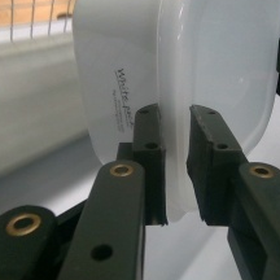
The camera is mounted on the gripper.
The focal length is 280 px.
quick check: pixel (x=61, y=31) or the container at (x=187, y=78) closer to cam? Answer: The container at (x=187, y=78) is closer to the camera.
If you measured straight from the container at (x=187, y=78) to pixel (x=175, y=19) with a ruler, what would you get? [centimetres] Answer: I get 2.4 cm.
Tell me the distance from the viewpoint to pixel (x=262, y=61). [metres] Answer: The depth is 0.178 m.
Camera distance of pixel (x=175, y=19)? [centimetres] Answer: Roughly 10.4 cm from the viewpoint.
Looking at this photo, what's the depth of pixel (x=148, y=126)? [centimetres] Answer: The camera is 9.8 cm from pixel (x=148, y=126).
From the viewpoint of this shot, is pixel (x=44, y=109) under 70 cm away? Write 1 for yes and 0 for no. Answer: 1
